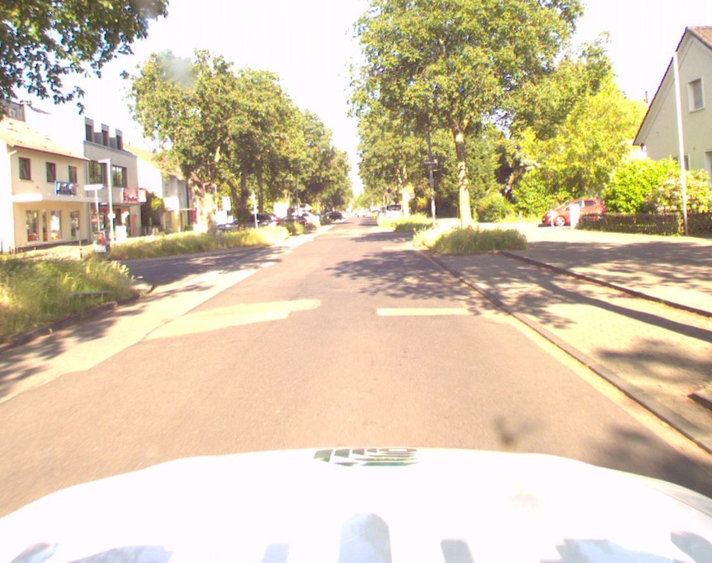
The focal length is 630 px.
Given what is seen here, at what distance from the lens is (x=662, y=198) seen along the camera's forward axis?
20.3 m

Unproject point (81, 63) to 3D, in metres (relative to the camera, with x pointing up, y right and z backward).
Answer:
(4.86, -6.19, -13.84)

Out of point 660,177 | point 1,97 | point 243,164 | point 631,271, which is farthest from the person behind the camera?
point 243,164

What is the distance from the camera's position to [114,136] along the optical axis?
53448 mm

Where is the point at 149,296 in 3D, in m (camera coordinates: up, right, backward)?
(-0.29, -4.51, -14.01)

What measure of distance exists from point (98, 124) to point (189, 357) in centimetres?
4857

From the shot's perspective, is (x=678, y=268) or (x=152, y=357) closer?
(x=152, y=357)

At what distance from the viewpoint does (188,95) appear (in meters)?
29.2

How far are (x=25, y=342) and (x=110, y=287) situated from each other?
3.84 m

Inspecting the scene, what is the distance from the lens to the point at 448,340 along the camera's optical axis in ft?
24.3

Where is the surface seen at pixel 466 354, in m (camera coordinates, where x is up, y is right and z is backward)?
(-0.73, 1.16, -6.77)

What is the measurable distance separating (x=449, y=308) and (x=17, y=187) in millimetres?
34133

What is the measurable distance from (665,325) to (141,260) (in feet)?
74.3

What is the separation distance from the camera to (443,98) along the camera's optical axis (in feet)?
69.5

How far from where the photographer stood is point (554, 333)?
759cm

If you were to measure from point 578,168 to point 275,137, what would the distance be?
19478 mm

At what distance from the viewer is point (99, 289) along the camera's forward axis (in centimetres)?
1260

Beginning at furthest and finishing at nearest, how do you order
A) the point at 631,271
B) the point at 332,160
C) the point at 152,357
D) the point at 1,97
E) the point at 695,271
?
the point at 332,160, the point at 1,97, the point at 631,271, the point at 695,271, the point at 152,357

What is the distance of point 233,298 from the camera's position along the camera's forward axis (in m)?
11.9

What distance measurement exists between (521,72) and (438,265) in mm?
7619

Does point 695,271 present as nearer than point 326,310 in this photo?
No

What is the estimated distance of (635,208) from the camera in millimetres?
22640

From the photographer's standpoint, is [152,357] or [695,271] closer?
[152,357]
